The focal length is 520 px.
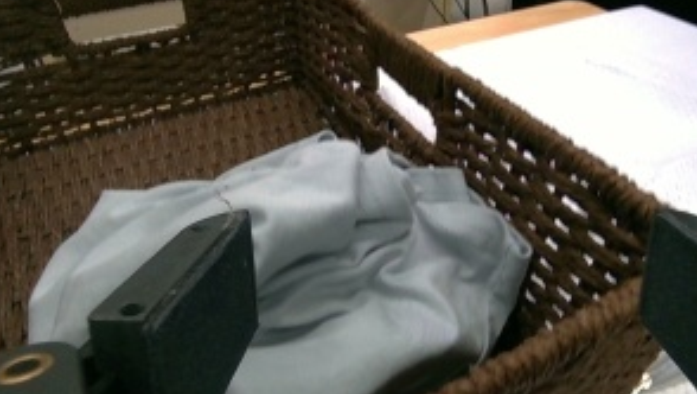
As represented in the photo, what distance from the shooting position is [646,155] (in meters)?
0.365

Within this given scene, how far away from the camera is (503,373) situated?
12.1 cm

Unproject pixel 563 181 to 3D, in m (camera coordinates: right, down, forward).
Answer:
(0.081, -0.006, 0.188)

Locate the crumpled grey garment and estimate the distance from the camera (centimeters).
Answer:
(333, 281), 18.3 centimeters

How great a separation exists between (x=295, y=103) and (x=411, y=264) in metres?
0.256

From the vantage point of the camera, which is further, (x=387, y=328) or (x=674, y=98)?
(x=674, y=98)

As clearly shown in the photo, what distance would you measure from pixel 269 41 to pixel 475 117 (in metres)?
0.249

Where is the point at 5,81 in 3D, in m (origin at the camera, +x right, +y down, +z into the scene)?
(-0.233, -0.079, 0.376)

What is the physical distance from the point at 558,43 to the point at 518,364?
1.595ft

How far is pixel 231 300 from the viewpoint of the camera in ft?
0.298

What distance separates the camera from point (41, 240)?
326mm

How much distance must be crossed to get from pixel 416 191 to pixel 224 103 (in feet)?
0.838

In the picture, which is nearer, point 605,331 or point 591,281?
point 605,331

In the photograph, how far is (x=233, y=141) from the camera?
1.307 ft

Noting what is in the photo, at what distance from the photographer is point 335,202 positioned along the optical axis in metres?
0.178

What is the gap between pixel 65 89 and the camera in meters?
0.393

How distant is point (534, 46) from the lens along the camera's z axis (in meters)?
0.526
